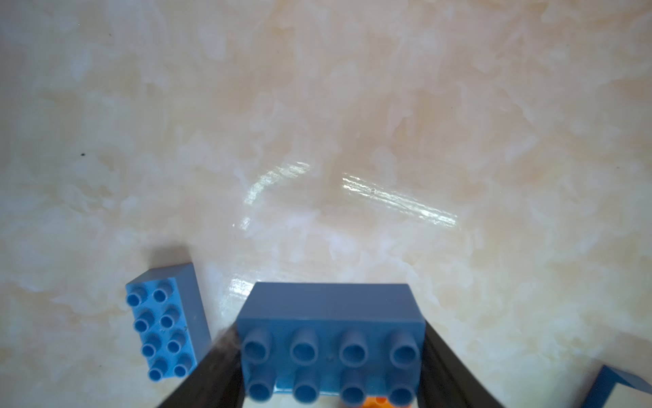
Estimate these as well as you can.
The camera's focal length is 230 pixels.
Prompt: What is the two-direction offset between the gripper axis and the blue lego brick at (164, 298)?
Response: 10.1 centimetres to the left / 2.6 centimetres down.

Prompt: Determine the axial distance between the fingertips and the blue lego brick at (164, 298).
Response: 3.9 centimetres.

